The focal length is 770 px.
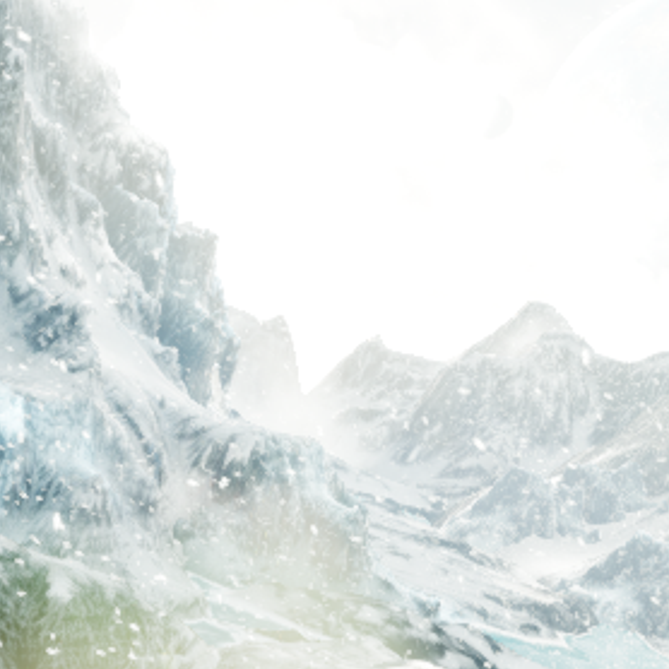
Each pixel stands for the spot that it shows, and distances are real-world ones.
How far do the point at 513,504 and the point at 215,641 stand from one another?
48.6 meters

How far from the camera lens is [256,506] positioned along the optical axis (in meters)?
27.8

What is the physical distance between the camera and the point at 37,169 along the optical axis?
37667 mm

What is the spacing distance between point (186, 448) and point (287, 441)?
457cm

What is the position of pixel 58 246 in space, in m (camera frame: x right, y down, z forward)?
(-12.21, -3.59, 34.55)

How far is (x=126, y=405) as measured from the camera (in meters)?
27.6

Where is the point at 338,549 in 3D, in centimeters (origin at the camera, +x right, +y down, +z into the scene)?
(12, 840, 2865)

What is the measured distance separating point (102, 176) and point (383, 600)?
1163 inches

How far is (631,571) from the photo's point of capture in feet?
167

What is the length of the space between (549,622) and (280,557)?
18.1 metres

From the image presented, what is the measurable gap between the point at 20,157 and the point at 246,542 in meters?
17.7

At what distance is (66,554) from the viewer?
1876cm

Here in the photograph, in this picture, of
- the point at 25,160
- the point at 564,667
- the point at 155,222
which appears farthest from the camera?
the point at 155,222

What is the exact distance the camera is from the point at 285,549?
2796cm

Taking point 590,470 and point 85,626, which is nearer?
point 85,626

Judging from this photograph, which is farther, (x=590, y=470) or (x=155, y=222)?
(x=590, y=470)

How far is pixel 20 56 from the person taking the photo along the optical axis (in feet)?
102

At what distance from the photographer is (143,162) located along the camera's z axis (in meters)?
47.0

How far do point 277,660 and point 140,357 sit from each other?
70.1ft

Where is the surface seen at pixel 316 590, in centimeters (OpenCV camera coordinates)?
(-65, 911, 2594)

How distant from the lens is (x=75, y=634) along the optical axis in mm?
11491

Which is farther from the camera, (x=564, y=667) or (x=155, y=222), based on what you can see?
(x=155, y=222)

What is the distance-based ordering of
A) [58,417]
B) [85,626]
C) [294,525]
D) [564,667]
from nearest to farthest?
[85,626] < [58,417] < [294,525] < [564,667]
